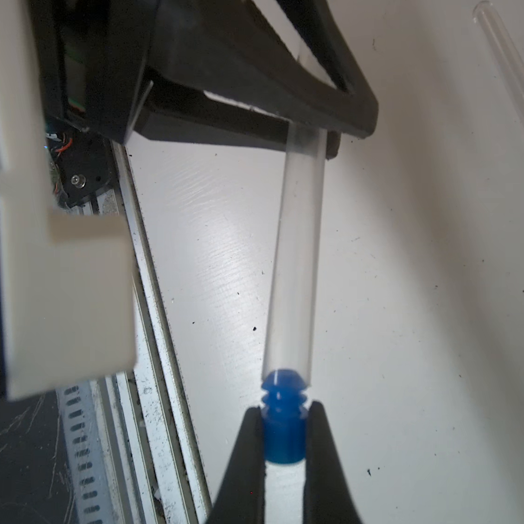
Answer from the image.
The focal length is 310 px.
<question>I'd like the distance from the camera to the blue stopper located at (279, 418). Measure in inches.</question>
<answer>Somewhere near 3 in.</answer>
